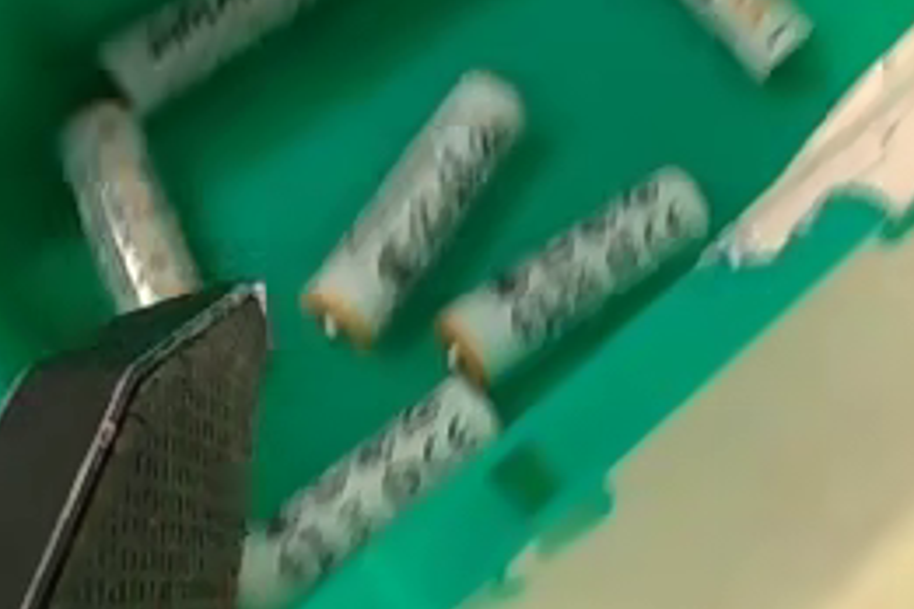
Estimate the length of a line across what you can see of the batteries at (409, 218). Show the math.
Actual size ≈ 5.2 cm
Edges: (330, 329), (506, 85)
Size in the image = √((506 − 330)² + (329 − 85)²) = 301 px
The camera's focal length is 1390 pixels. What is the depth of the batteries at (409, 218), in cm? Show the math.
Depth = focal length × actual size / size in the image = 1390 × 5.2 / 301 = 24.0 cm
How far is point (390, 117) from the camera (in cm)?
24.0
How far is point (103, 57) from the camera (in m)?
0.23
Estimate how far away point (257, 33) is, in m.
0.24
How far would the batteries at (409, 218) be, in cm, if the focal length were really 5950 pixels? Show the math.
Depth = focal length × actual size / size in the image = 5950 × 5.2 / 301 = 102.8 cm
